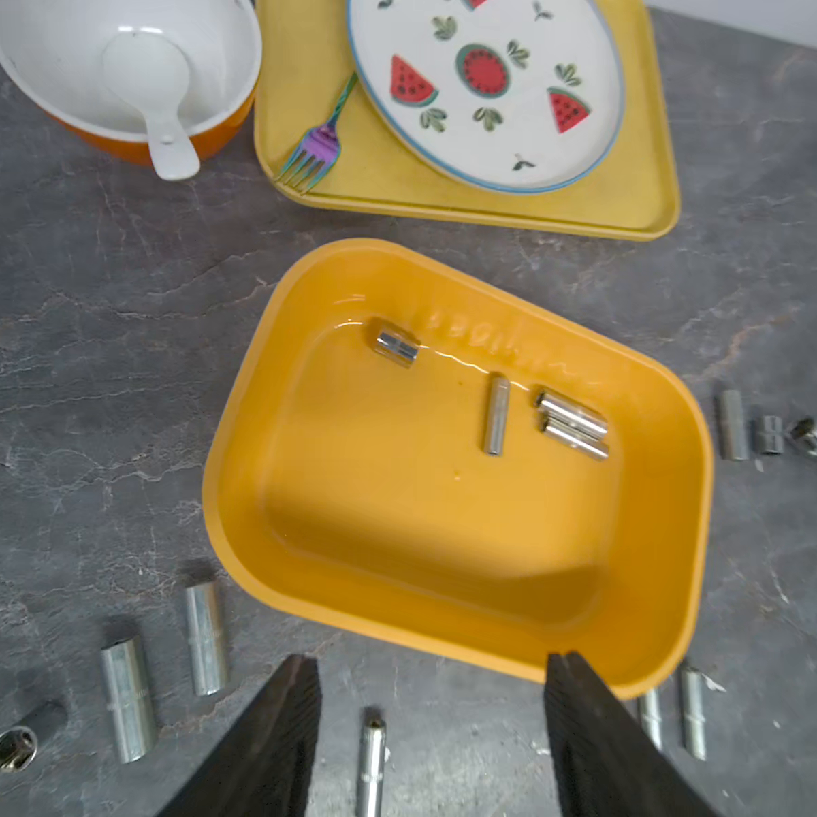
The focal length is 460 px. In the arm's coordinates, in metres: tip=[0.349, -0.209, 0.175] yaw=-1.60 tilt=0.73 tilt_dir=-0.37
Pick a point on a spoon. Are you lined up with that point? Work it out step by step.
Spoon: at (146, 69)
Spot straight below the gripper: (347, 579)
Offset right in the image ≈ -0.122 m
Offset up in the image ≈ 0.264 m
Image right, in the arm's axes = (cos(yaw), sin(yaw)) = (cos(-1.60), sin(-1.60)) = (-0.029, -1.000)
Image up, in the arm's axes = (-sin(yaw), cos(yaw)) = (1.000, -0.029)
Move = offset right * image right + offset up * image up = -0.122 * (-0.029, -1.000) + 0.264 * (1.000, -0.029) = (0.268, 0.114) m
Target = tip + move = (0.349, -0.209) + (0.268, 0.114) = (0.617, -0.095) m
Distance to move = sqrt(0.268^2 + 0.114^2) = 0.291 m
Lined up (within 0.02 m)? 0.291 >= 0.02, so no
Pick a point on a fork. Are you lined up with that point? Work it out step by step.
Fork: at (314, 157)
Spot straight below the gripper: (347, 579)
Offset right in the image ≈ -0.027 m
Offset up in the image ≈ 0.236 m
Image right, in the arm's axes = (cos(yaw), sin(yaw)) = (cos(-1.60), sin(-1.60)) = (-0.029, -1.000)
Image up, in the arm's axes = (-sin(yaw), cos(yaw)) = (1.000, -0.029)
Move = offset right * image right + offset up * image up = -0.027 * (-0.029, -1.000) + 0.236 * (1.000, -0.029) = (0.237, 0.020) m
Target = tip + move = (0.349, -0.209) + (0.237, 0.020) = (0.586, -0.189) m
Distance to move = sqrt(0.237^2 + 0.020^2) = 0.238 m
Lined up (within 0.02 m)? 0.238 >= 0.02, so no
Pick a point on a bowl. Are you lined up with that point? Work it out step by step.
Bowl: at (451, 551)
Spot straight below the gripper: (347, 579)
Offset right in the image ≈ 0.061 m
Offset up in the image ≈ 0.012 m
Image right, in the arm's axes = (cos(yaw), sin(yaw)) = (cos(-1.60), sin(-1.60)) = (-0.029, -1.000)
Image up, in the arm's axes = (-sin(yaw), cos(yaw)) = (1.000, -0.029)
Move = offset right * image right + offset up * image up = 0.061 * (-0.029, -1.000) + 0.012 * (1.000, -0.029) = (0.010, -0.061) m
Target = tip + move = (0.349, -0.209) + (0.010, -0.061) = (0.359, -0.270) m
Distance to move = sqrt(0.010^2 + (-0.061)^2) = 0.062 m
Lined up (within 0.02 m)? 0.062 >= 0.02, so no
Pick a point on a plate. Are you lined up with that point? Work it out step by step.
Plate: at (491, 80)
Spot straight below the gripper: (347, 579)
Offset right in the image ≈ 0.092 m
Offset up in the image ≈ 0.317 m
Image right, in the arm's axes = (cos(yaw), sin(yaw)) = (cos(-1.60), sin(-1.60)) = (-0.029, -1.000)
Image up, in the arm's axes = (-sin(yaw), cos(yaw)) = (1.000, -0.029)
Move = offset right * image right + offset up * image up = 0.092 * (-0.029, -1.000) + 0.317 * (1.000, -0.029) = (0.314, -0.101) m
Target = tip + move = (0.349, -0.209) + (0.314, -0.101) = (0.663, -0.310) m
Distance to move = sqrt(0.314^2 + (-0.101)^2) = 0.330 m
Lined up (within 0.02 m)? 0.330 >= 0.02, so no
